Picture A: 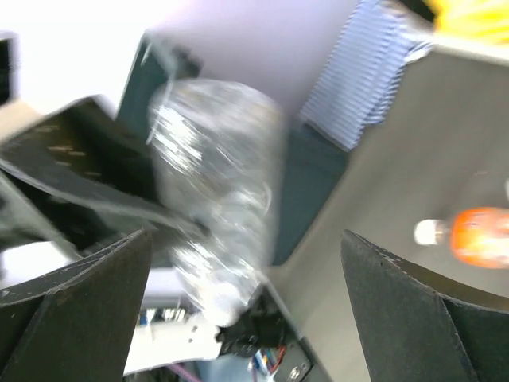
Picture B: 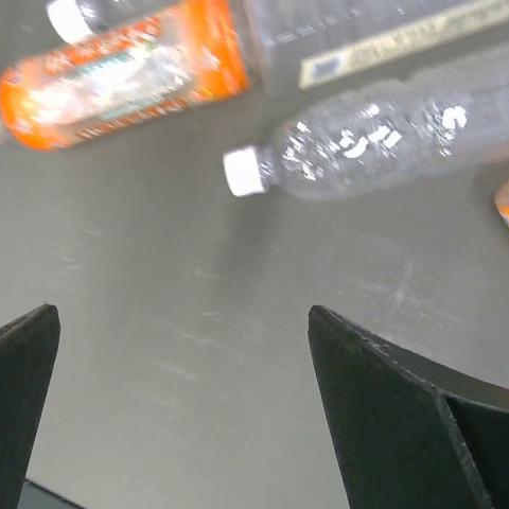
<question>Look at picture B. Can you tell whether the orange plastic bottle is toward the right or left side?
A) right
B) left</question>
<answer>B</answer>
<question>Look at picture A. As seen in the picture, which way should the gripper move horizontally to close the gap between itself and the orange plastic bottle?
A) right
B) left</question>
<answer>A</answer>
